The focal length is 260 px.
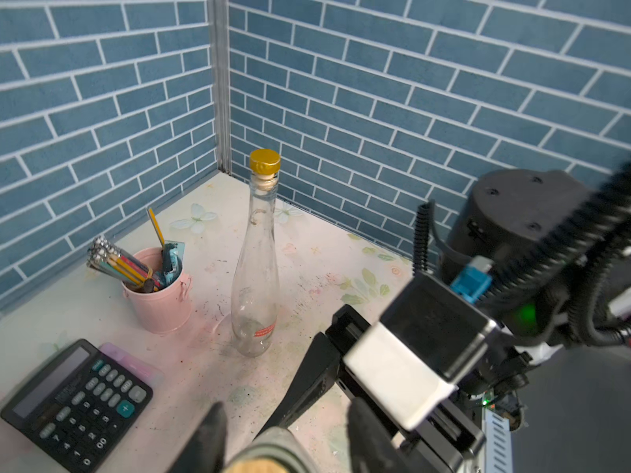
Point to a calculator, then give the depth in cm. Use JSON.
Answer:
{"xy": [77, 401], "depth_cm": 32.8}

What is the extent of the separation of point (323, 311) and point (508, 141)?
0.471 m

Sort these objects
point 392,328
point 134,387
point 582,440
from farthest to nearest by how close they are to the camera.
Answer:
point 582,440, point 134,387, point 392,328

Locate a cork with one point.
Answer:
[259,465]

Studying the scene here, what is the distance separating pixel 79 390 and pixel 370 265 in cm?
60.6

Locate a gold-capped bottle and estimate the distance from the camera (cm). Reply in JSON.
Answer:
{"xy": [255, 287], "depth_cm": 34.7}

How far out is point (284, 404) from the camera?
0.158 m

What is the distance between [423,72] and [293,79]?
0.279 metres

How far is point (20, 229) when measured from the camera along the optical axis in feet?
1.321

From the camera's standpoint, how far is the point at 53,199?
0.435 metres

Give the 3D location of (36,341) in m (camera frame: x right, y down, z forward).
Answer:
(-0.469, 0.164, 0.384)

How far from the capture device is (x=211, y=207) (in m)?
0.700

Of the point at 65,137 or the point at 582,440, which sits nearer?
the point at 65,137

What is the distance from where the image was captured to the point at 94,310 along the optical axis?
440 mm

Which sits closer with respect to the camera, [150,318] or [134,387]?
[134,387]

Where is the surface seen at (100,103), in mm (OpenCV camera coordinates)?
(-394, -228, 458)

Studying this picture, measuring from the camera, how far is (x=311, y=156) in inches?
28.88

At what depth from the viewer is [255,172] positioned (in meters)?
0.252

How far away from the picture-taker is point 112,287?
0.477m

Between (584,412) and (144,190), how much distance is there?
1011mm
